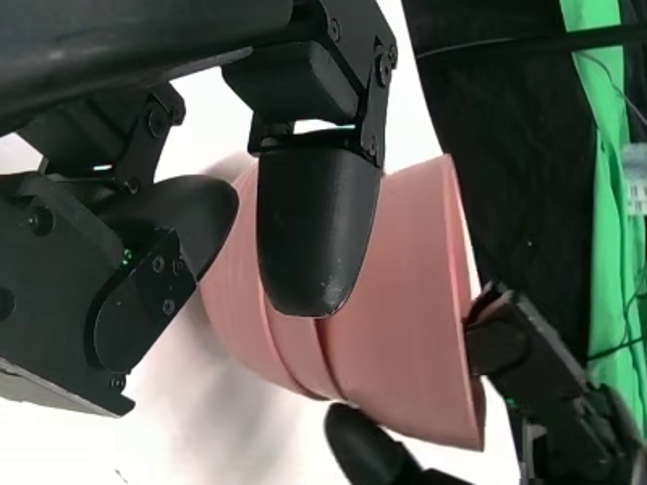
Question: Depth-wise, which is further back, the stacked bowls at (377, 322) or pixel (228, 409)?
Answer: Pixel (228, 409)

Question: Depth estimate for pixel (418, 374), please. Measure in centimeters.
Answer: 22.8 centimeters

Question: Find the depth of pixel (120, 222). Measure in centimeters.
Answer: 11.5 centimeters

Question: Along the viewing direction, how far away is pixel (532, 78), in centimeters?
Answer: 83.9 centimeters

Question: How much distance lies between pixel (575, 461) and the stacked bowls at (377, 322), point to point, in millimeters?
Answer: 78 millimeters

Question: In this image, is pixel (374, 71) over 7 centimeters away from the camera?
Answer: Yes

